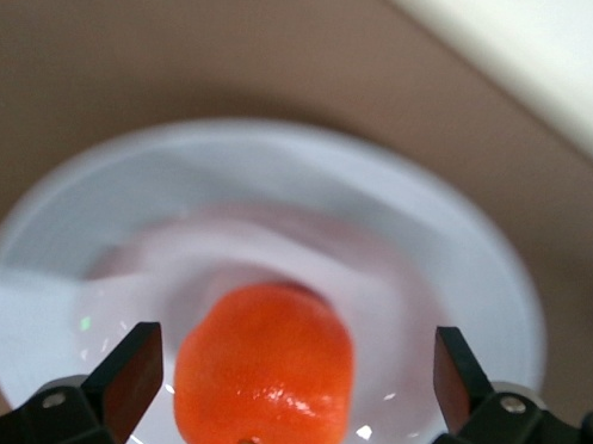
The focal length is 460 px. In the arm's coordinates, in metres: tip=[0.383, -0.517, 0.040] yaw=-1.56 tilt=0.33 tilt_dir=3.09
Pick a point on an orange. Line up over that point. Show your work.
Orange: pixel (263, 370)
Where the gripper would land: (299, 351)
Gap right in the image ≈ -0.011 m
Gap up in the image ≈ 0.001 m
Image right, in the arm's axes = (cos(yaw), sin(yaw)) = (cos(-1.56), sin(-1.56)) = (0.011, -1.000)
Image up, in the arm's axes = (-sin(yaw), cos(yaw)) = (1.000, 0.011)
Move = gap right × image right + gap up × image up = -0.011 × (0.011, -1.000) + 0.001 × (1.000, 0.011) = (0.001, 0.011) m
New position = tip + move = (0.383, -0.517) + (0.001, 0.011) = (0.384, -0.506) m
Distance to move = √(0.001² + 0.011²) = 0.011 m
Already lined up (within 0.02 m)? 0.011 < 0.02, so yes
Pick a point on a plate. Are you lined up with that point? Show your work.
Plate: pixel (50, 244)
Where the gripper would land: (299, 351)
Gap right in the image ≈ -0.102 m
Gap up in the image ≈ 0.026 m
Image right, in the arm's axes = (cos(yaw), sin(yaw)) = (cos(-1.56), sin(-1.56)) = (0.011, -1.000)
Image up, in the arm's axes = (-sin(yaw), cos(yaw)) = (1.000, 0.011)
Move = gap right × image right + gap up × image up = -0.102 × (0.011, -1.000) + 0.026 × (1.000, 0.011) = (0.025, 0.102) m
New position = tip + move = (0.383, -0.517) + (0.025, 0.102) = (0.408, -0.415) m
Distance to move = √(0.025² + 0.102²) = 0.105 m
Lined up (within 0.02 m)? 0.105 ≥ 0.02, so no
